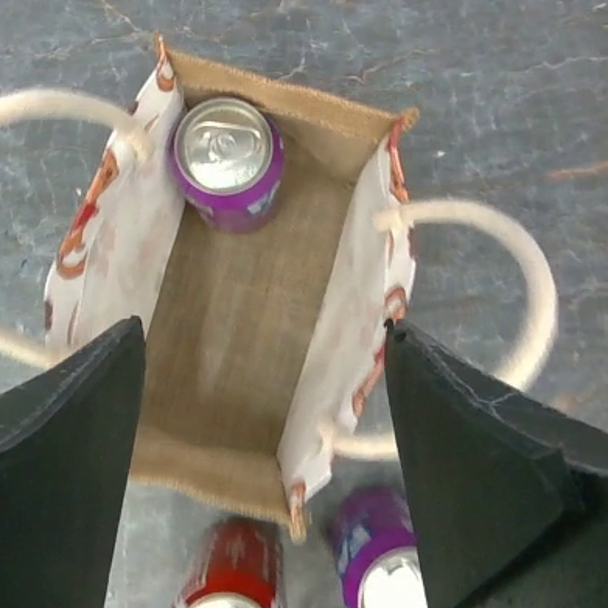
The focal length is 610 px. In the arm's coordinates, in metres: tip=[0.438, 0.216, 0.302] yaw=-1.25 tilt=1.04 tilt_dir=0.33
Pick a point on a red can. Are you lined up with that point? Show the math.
Red can: pixel (230, 602)
Spot straight below the gripper: (274, 356)
Offset right in the picture ≈ -0.022 m
Offset up in the picture ≈ -0.126 m
Picture right, in the arm's axes = (cos(yaw), sin(yaw)) = (cos(-1.25), sin(-1.25)) = (0.315, -0.949)
Picture up, in the arm's axes = (-sin(yaw), cos(yaw)) = (0.949, 0.315)
Move = offset right * picture right + offset up * picture up = -0.022 * (0.315, -0.949) + (-0.126) * (0.949, 0.315) = (-0.127, -0.019) m
New position = tip + move = (0.438, 0.216) + (-0.127, -0.019) = (0.311, 0.197) m
Length of the move = sqrt((-0.127)^2 + (-0.019)^2) = 0.128 m
Lined up (within 0.02 m)? 0.128 >= 0.02, so no
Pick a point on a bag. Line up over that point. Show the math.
Bag: pixel (265, 319)
Spot straight below the gripper: (274, 356)
Offset right in the picture ≈ -0.006 m
Offset up in the picture ≈ 0.026 m
Picture right, in the arm's axes = (cos(yaw), sin(yaw)) = (cos(-1.25), sin(-1.25)) = (0.315, -0.949)
Picture up, in the arm's axes = (-sin(yaw), cos(yaw)) = (0.949, 0.315)
Move = offset right * picture right + offset up * picture up = -0.006 * (0.315, -0.949) + 0.026 * (0.949, 0.315) = (0.023, 0.014) m
New position = tip + move = (0.438, 0.216) + (0.023, 0.014) = (0.461, 0.230) m
Length of the move = sqrt(0.023^2 + 0.014^2) = 0.027 m
Lined up to begin with (within 0.02 m)? 0.027 >= 0.02, so no
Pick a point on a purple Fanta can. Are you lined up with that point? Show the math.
Purple Fanta can: pixel (372, 537)
Spot straight below the gripper: (274, 356)
Offset right in the picture ≈ 0.054 m
Offset up in the picture ≈ -0.099 m
Picture right, in the arm's axes = (cos(yaw), sin(yaw)) = (cos(-1.25), sin(-1.25)) = (0.315, -0.949)
Picture up, in the arm's axes = (-sin(yaw), cos(yaw)) = (0.949, 0.315)
Move = offset right * picture right + offset up * picture up = 0.054 * (0.315, -0.949) + (-0.099) * (0.949, 0.315) = (-0.077, -0.082) m
New position = tip + move = (0.438, 0.216) + (-0.077, -0.082) = (0.361, 0.134) m
Length of the move = sqrt((-0.077)^2 + (-0.082)^2) = 0.112 m
Lined up (within 0.02 m)? 0.112 >= 0.02, so no
